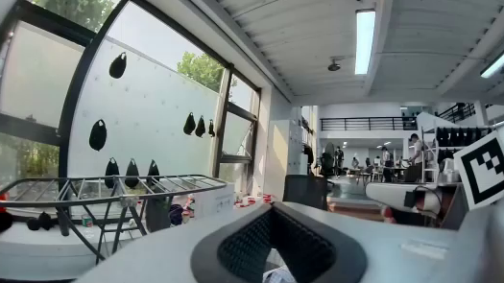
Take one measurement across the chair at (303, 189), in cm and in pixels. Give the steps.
Real size ≈ 48.3 cm
Opposite edges: (284, 187), (328, 192)
Apparent size = √((328 − 284)² + (192 − 187)²) = 44 px
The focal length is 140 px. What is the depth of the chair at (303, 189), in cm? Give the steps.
Depth = focal length × real size ÷ apparent size = 140 × 48.3 ÷ 44 = 153.7 cm
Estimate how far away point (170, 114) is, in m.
1.441
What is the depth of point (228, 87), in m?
2.175
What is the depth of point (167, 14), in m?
1.193
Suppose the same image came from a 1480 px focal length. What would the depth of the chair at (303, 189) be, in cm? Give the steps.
Depth = focal length × real size ÷ apparent size = 1480 × 48.3 ÷ 44 = 1624.6 cm
